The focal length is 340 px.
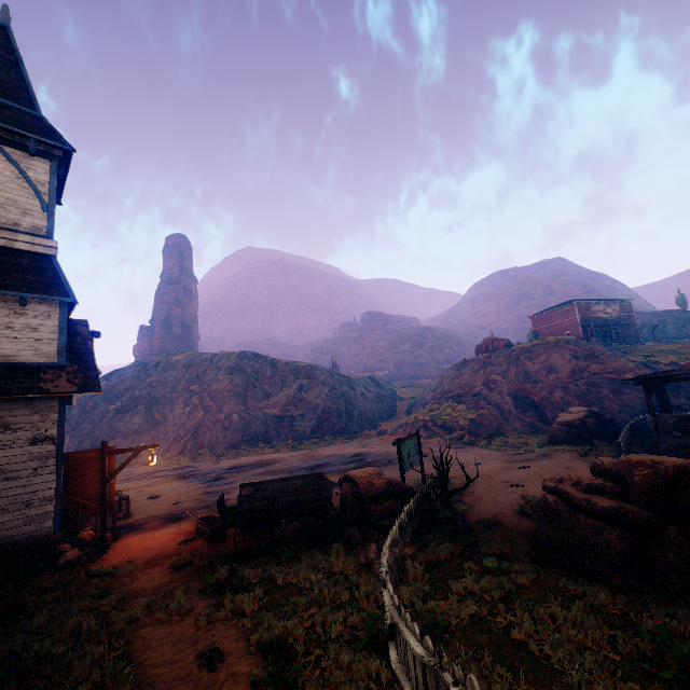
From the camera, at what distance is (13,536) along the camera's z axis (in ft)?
30.7

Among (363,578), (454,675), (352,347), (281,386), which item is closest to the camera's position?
(454,675)

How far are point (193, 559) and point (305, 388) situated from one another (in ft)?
109

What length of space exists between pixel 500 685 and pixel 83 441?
1979 inches

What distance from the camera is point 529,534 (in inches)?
357

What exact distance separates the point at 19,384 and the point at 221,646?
8.88m

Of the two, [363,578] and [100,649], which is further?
[363,578]

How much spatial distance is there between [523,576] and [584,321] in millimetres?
47628

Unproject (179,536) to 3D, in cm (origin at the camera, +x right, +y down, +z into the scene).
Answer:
(-556, 643, 1159)

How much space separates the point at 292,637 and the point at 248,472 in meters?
18.1

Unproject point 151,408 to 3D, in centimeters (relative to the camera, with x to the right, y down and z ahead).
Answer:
(-2536, 827, 4522)

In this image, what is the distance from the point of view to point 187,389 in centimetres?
4669

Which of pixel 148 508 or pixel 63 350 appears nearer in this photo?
pixel 63 350

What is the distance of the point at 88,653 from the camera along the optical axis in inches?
229

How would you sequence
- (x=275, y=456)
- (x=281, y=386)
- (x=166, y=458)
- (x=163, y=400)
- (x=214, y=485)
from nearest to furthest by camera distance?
(x=214, y=485) → (x=275, y=456) → (x=166, y=458) → (x=281, y=386) → (x=163, y=400)

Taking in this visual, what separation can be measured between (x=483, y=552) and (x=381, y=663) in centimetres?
419

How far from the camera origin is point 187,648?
5855mm

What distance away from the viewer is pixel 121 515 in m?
15.0

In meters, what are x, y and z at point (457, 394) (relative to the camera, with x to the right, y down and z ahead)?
(11.77, 5.12, 36.03)

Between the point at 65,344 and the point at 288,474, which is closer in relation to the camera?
the point at 65,344

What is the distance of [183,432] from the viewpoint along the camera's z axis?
3862 centimetres

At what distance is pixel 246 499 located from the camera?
31.3ft

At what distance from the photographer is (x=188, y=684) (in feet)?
16.6
